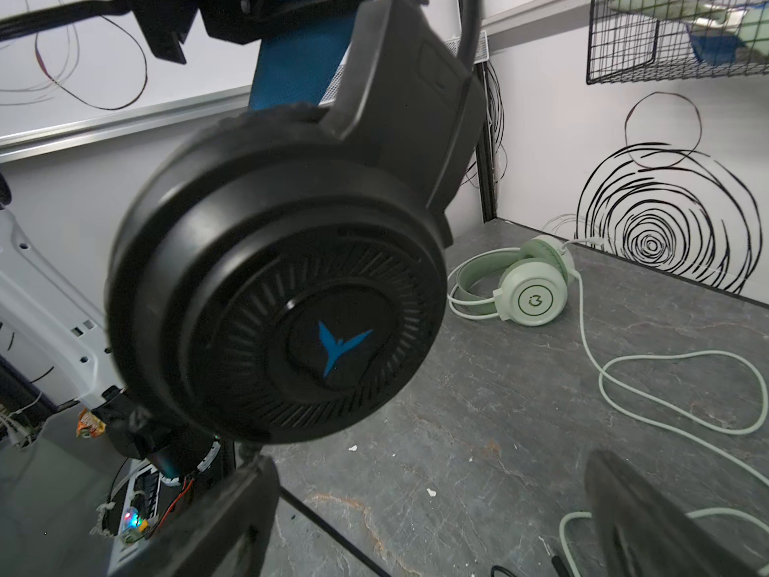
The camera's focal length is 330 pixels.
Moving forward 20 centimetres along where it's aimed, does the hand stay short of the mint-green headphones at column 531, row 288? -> yep
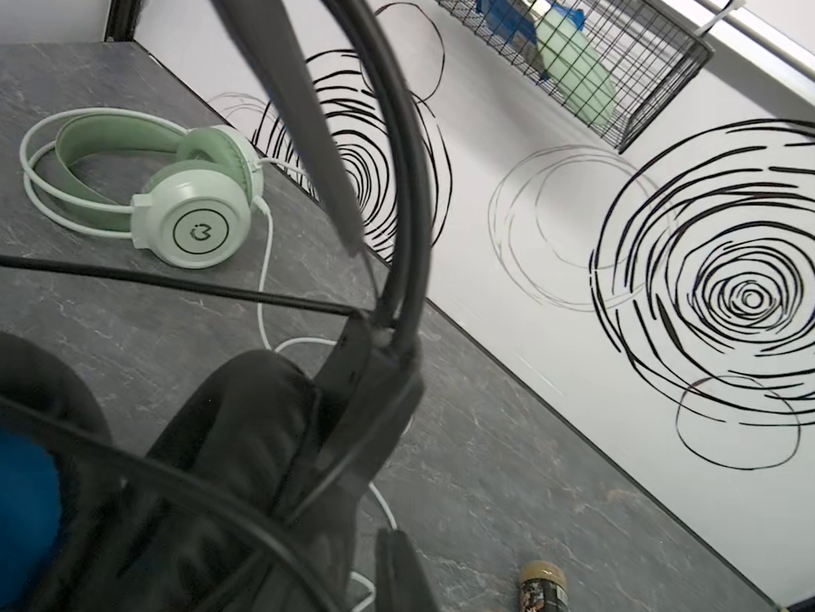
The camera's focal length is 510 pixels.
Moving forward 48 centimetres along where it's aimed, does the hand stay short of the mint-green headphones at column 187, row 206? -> nope
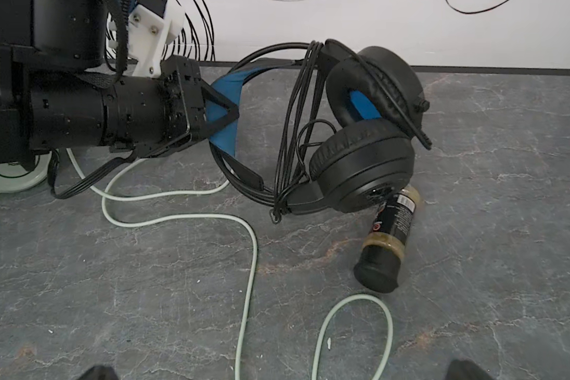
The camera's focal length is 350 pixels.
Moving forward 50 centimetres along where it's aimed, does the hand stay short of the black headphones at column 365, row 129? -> nope
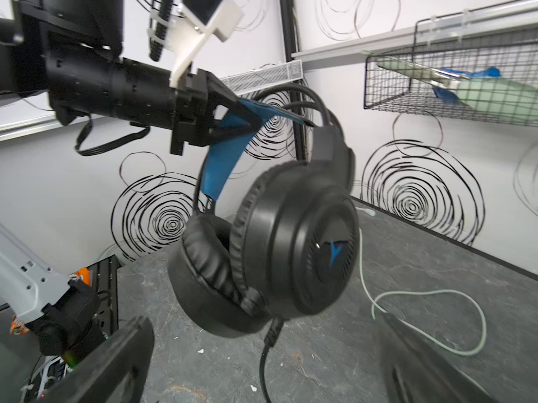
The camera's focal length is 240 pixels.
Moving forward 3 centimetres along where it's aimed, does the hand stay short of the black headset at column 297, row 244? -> yep
